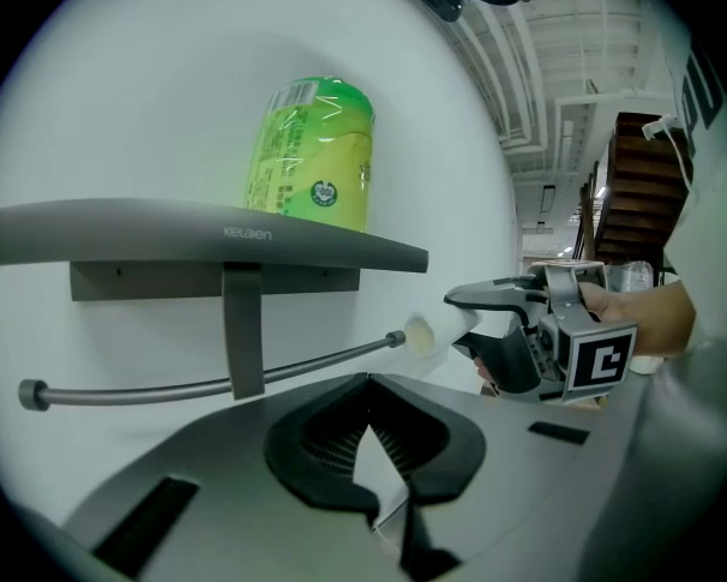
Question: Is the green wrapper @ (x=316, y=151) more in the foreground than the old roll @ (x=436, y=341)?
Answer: yes

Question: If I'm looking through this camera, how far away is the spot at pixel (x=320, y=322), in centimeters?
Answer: The depth is 19.5 cm.

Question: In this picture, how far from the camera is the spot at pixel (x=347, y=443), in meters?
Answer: About 0.083 m.

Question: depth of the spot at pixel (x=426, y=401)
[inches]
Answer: Somewhere near 2.8 in.

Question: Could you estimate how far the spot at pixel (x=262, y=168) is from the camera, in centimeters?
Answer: It's 8.1 cm away.

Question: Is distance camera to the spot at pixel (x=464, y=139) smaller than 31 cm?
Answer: no

